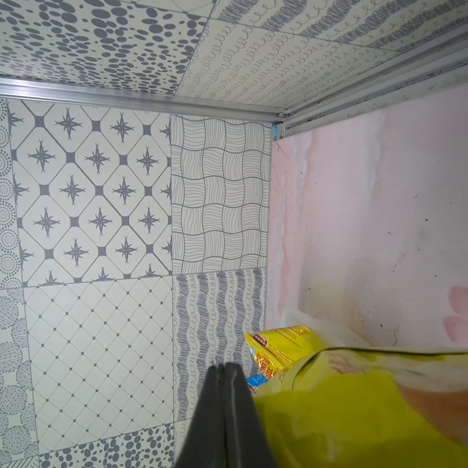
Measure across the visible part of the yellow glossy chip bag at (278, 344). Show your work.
True size ≈ 8.4 cm
Edge pixels: (254, 358), (310, 328)
Size in the image = √((310 − 254)² + (358 − 328)²) = 64 px
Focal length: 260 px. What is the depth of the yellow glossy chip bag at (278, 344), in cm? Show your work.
Distance = focal length × true size ÷ size in the image = 260 × 8.4 ÷ 64 = 34.1 cm
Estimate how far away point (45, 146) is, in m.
0.57
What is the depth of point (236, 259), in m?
0.75
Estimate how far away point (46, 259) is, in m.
0.60
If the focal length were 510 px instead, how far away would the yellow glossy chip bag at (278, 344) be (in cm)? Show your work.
Distance = focal length × true size ÷ size in the image = 510 × 8.4 ÷ 64 = 66.9 cm
